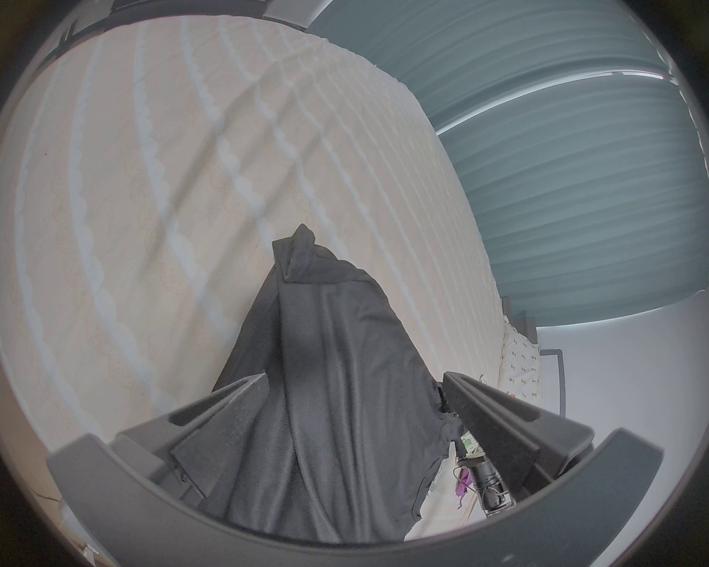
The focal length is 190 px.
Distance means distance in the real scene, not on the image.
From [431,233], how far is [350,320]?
1.111 ft

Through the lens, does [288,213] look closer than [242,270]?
No

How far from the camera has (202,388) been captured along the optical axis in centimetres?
11.2

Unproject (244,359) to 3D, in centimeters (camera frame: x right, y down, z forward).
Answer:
(-8.7, 6.1, 13.4)

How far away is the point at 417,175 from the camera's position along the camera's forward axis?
0.451 m

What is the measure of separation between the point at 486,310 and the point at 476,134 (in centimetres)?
110.7

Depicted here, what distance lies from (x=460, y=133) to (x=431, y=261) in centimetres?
120.8

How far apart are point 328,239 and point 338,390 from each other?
0.168m

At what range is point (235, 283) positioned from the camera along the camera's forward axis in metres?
0.145

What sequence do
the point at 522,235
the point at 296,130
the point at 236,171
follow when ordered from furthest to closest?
1. the point at 522,235
2. the point at 296,130
3. the point at 236,171

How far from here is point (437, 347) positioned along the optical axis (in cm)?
36.7

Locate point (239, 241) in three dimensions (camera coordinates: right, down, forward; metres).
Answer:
(-0.100, -0.036, 0.151)

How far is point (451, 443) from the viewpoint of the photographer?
33.7 centimetres

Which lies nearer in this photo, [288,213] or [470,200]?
[288,213]

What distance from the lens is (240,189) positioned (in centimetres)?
15.5

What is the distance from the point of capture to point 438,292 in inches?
16.06

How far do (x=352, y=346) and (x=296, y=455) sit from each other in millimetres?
128

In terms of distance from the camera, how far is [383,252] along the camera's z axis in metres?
0.289

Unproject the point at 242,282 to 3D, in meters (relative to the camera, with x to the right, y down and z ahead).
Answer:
(-0.094, -0.001, 0.149)

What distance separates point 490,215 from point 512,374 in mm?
1071

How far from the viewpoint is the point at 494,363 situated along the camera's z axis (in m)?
0.802

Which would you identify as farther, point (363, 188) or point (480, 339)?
point (480, 339)

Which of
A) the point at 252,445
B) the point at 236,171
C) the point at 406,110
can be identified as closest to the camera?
the point at 252,445
